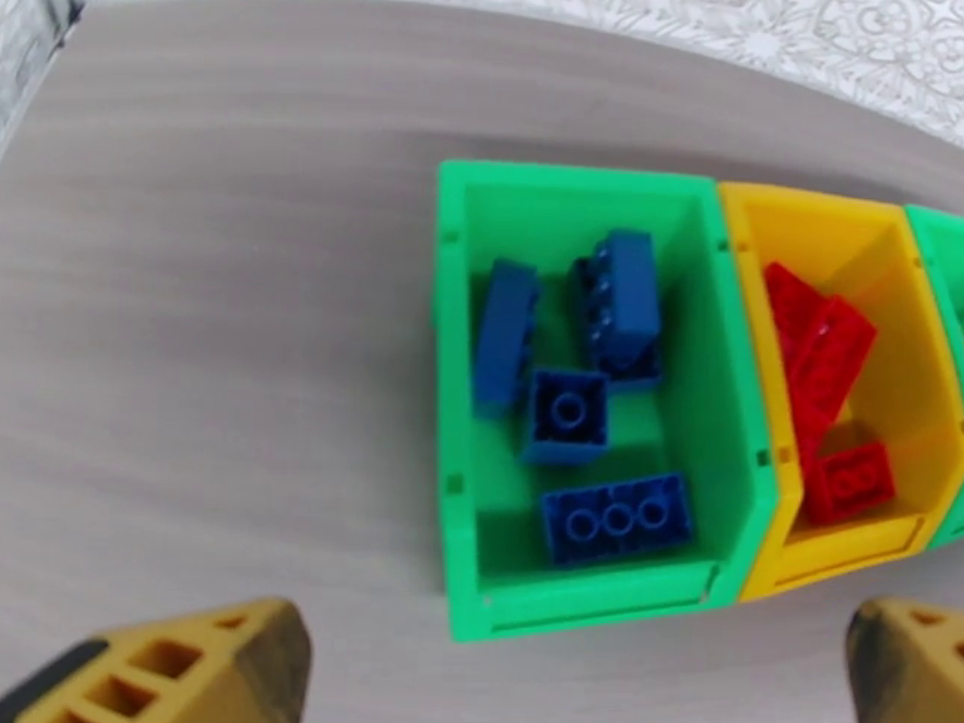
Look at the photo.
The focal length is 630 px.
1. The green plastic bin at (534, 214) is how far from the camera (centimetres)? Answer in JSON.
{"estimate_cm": 25.9}
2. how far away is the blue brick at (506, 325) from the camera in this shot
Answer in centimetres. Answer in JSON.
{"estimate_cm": 26.4}
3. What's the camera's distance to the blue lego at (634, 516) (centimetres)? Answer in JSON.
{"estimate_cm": 26.0}
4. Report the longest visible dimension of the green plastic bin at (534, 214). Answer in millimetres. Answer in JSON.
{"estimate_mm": 183}
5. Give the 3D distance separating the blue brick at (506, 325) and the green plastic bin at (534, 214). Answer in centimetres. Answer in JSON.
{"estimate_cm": 4.8}
